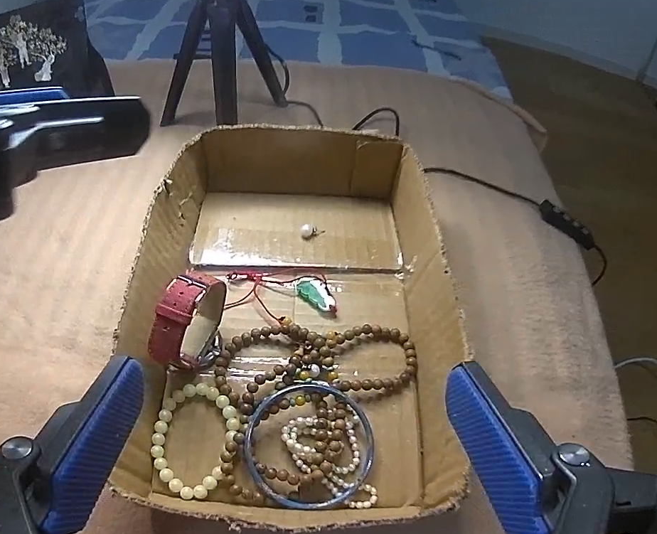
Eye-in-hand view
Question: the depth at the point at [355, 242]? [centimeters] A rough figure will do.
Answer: Roughly 33cm.

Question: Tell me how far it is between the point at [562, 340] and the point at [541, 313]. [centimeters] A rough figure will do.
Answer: Roughly 3cm.

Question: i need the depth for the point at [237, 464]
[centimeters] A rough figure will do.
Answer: Roughly 22cm.

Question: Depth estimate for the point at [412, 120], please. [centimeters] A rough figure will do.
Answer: Roughly 45cm.

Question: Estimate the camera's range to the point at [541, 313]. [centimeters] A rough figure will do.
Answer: Roughly 32cm.

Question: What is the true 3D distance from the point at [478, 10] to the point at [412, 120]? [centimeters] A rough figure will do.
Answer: Roughly 137cm.

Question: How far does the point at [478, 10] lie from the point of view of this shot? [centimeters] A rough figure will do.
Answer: Roughly 142cm.

